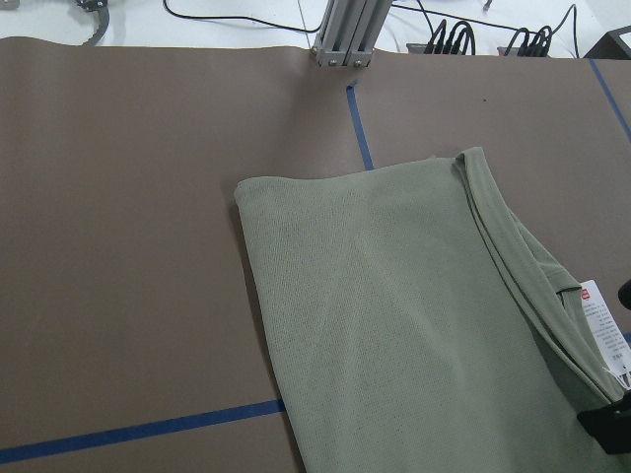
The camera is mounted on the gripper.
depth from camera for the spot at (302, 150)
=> Estimated at 50.2 centimetres.
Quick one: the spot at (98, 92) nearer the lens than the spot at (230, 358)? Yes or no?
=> no
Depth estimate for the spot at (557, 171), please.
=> Somewhere near 57.4 centimetres.
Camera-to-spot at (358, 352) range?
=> I'd say 41.5 centimetres.
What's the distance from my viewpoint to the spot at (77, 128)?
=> Its depth is about 45.2 centimetres.
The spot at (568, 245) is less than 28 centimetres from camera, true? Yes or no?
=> no
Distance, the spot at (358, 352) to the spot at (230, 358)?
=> Estimated: 11.4 centimetres.
